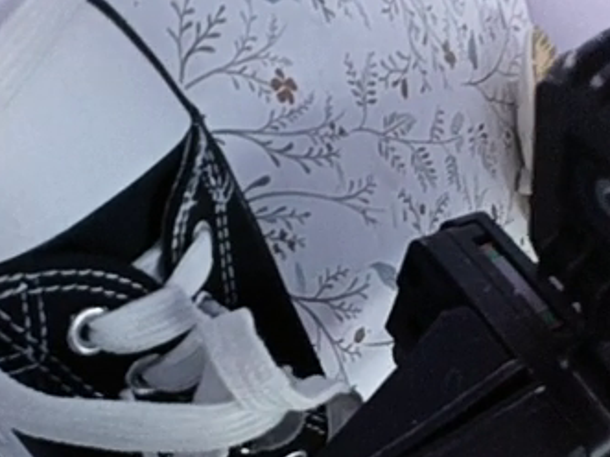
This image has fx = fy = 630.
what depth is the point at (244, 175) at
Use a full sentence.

Relative to the camera, the point at (244, 175) sits at a depth of 7.9 in.

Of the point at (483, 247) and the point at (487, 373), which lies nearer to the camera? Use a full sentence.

Of the two, the point at (483, 247) and the point at (487, 373), the one nearest the camera is the point at (487, 373).

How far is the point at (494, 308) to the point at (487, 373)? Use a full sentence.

In the real scene, the point at (494, 308) and the point at (487, 373) are separated by 0.7 in, point to point.

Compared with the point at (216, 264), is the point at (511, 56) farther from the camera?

yes

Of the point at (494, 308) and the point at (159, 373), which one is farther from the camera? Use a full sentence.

As for the point at (159, 373) and the point at (494, 308), the farther away is the point at (494, 308).

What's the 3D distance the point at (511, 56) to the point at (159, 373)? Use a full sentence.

The distance separating the point at (511, 56) and the point at (159, 373) is roughly 17.9 in.

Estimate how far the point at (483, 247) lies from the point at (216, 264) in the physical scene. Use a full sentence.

As the crow flies, the point at (216, 264) to the point at (483, 247) is 2.6 in.

